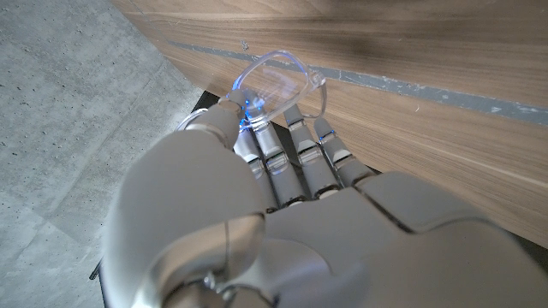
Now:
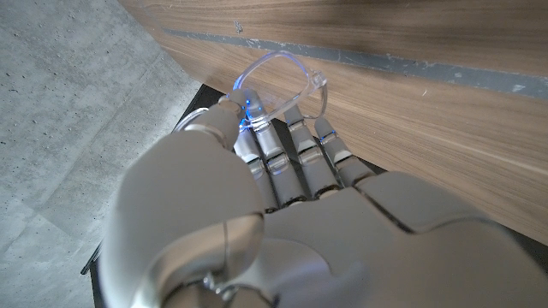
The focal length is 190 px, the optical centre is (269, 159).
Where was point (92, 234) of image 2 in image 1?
[98, 240]
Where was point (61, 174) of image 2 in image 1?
[69, 182]
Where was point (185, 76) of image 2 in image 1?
[187, 83]
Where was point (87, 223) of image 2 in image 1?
[95, 230]
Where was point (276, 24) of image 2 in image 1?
[281, 45]
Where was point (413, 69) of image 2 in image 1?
[406, 90]
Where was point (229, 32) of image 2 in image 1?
[235, 48]
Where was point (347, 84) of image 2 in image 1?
[347, 98]
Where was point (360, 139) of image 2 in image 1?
[359, 146]
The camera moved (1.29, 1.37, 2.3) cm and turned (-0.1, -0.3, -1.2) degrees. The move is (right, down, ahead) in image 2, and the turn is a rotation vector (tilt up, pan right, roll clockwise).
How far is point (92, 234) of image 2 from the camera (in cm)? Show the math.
Match in image 1: (98, 240)
Lens distortion: small, but non-square pixels can throw off triangulation
Estimated depth ~ 85.6 cm
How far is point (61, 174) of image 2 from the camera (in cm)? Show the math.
Match in image 1: (69, 182)
Lens distortion: small
With the camera's turn undone = (69, 182) rotated by (0.1, 0.3, 1.2) degrees = (71, 177)
Parallax in x = 71 - 61 = 10 px
Pixels from centre = 71 - 269 = -198 px
Depth = (focal length * move right - pixels from centre * move ahead) / parallax = (190 * 1.29 - (-198) * 2.3) / 10 = (245.1 - (-455.4)) / 10 = 700.5 / 10 = 70.0 cm
